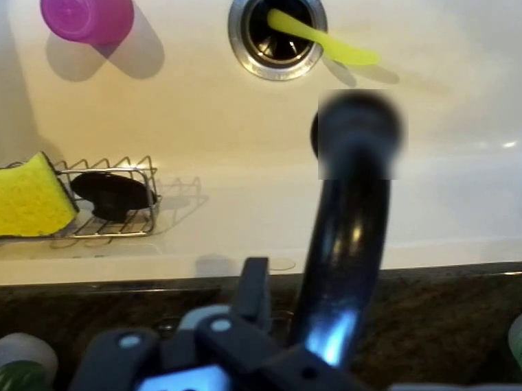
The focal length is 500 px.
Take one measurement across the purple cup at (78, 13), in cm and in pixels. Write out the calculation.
Real span ≈ 10.1 cm
Edges: (41, 13), (134, 13)
Apparent span = 134 − 41 = 93 px
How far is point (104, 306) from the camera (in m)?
0.460
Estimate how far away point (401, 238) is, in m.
0.487
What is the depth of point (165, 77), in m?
0.594
